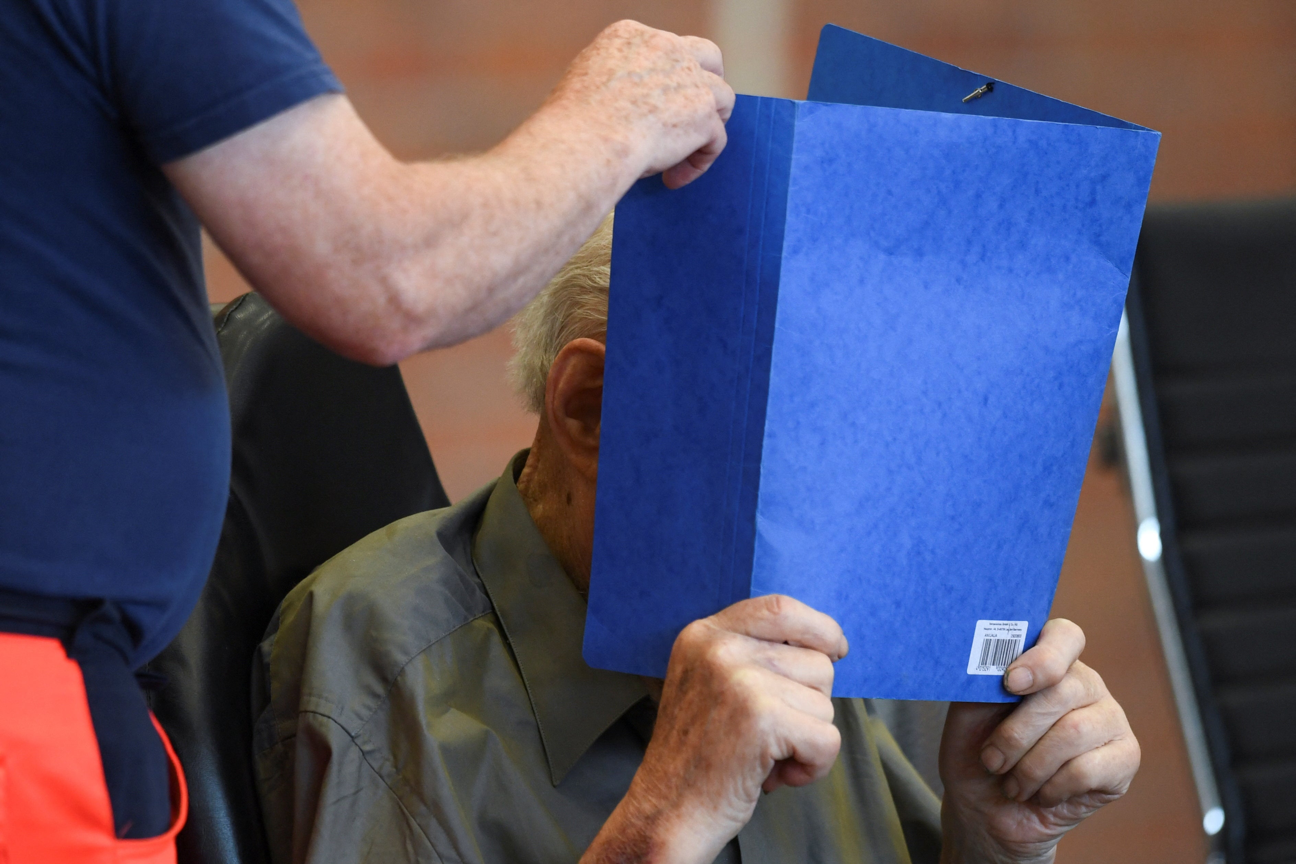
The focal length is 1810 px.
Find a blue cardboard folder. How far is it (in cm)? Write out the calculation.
Location: (865, 368)
Opposite edges: (662, 674), (999, 83)
Apparent size = sqrt((999 - 662)**2 + (674 - 83)**2) = 680 px
Actual size ~ 37.0 cm
Depth = focal length * actual size / apparent size = 1810 * 37.0 / 680 = 98.5 cm
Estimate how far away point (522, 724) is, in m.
1.18
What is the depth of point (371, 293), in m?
0.83
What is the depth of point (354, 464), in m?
1.40
